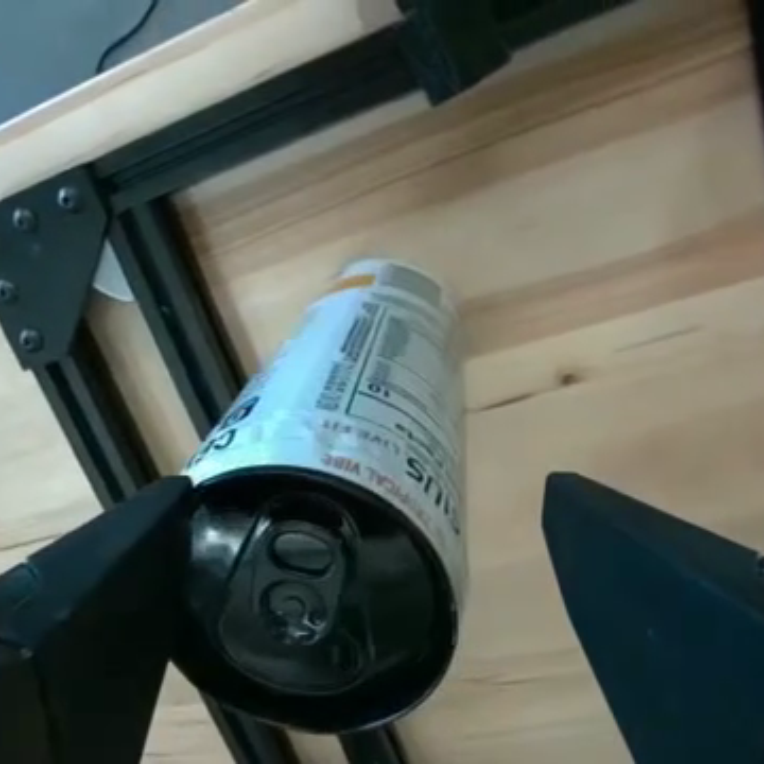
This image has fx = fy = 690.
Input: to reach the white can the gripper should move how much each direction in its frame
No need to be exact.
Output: Left by 1 cm, down by 0 cm, back by 1 cm
